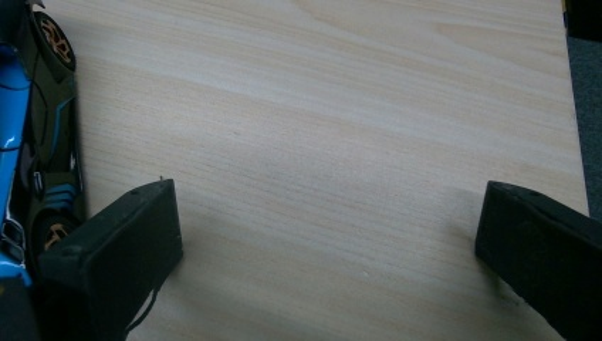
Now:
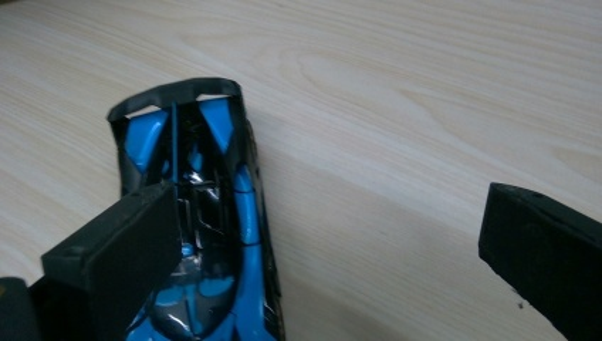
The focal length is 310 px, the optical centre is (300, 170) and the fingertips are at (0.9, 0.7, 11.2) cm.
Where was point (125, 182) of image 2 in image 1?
out of view
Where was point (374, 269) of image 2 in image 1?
[222, 175]
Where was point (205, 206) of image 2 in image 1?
out of view
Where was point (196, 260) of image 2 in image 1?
out of view
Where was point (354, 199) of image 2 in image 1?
[199, 100]
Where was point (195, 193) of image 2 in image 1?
out of view
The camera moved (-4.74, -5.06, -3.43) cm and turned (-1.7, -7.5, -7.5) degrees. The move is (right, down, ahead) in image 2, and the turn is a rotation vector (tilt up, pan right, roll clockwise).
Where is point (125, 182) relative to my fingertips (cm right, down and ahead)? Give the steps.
Match in image 1: out of view, so can't triangulate
Estimated depth: about 13.7 cm
Right of the camera = (x - centre x) * depth / focal length = (125 - 300) * 13.7 / 310 = -7.7 cm
Down from the camera = (y - centre y) * depth / focal length = (182 - 170) * 13.7 / 310 = 0.5 cm
Offset = (right, down, depth) - fingertips = (-7.7, 0.5, 13.7) - (0.9, 0.7, 11.2) = (-8.6, -0.2, 2.5) cm
Between the fingers? no
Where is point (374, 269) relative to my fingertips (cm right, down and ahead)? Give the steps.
Match in image 1: (222, 175)
Lens distortion: small
Without the rotation = (222, 175) rotated by (1.7, 7.5, 7.5) degrees = (264, 158)
Shift in y = 158 - 269 = -111 px
Pixels from centre = 158 - 170 = -12 px
Depth = (focal length * move down - pixels from centre * move ahead) / shift = (310 * (-5.06) - (-12) * (-3.43)) / (-111) = (-1568.6 - 41.16) / (-111) = -1609.76 / (-111) = 14.5 cm
Right of the camera = (x - centre x) * depth / focal length = (374 - 300) * 14.5 / 310 = 3.5 cm
Down from the camera = (y - centre y) * depth / focal length = (269 - 170) * 14.5 / 310 = 4.6 cm
Offset = (right, down, depth) - fingertips = (3.5, 4.6, 14.5) - (0.9, 0.7, 11.2) = (2.6, 3.9, 3.3) cm
Between the fingers? no
